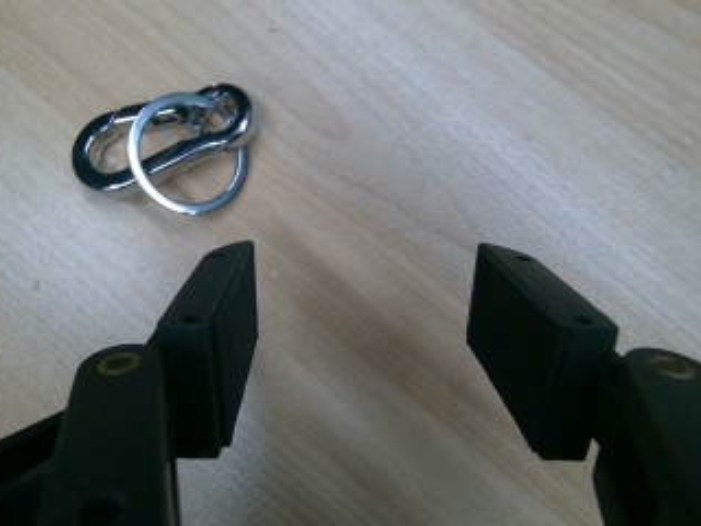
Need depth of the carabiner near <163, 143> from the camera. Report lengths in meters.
0.125 meters
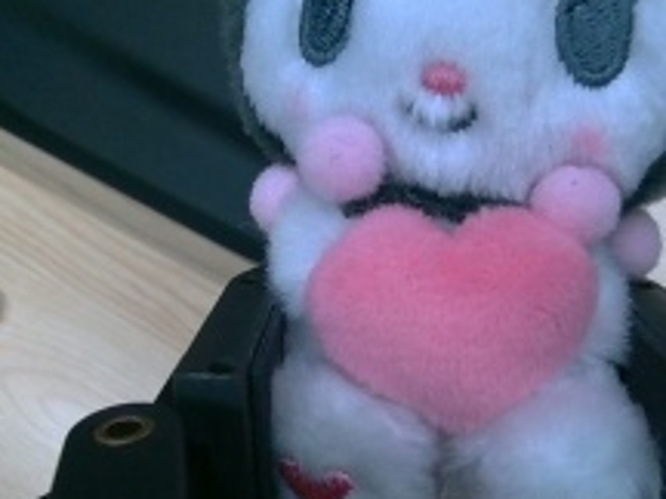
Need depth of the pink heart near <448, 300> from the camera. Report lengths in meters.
0.070 meters
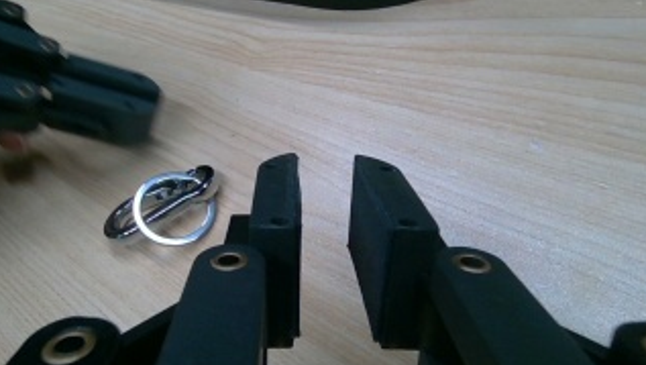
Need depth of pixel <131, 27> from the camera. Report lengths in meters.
0.261 meters
